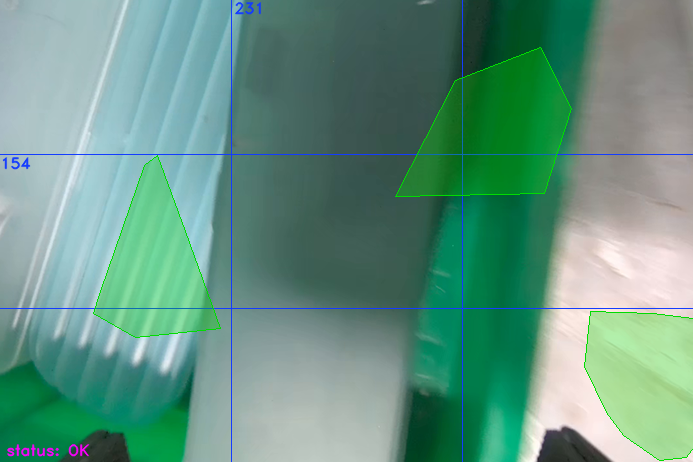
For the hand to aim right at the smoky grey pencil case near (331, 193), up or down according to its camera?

Up

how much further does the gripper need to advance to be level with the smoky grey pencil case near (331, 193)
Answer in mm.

64 millimetres

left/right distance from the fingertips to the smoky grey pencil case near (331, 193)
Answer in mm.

Right: 3 millimetres

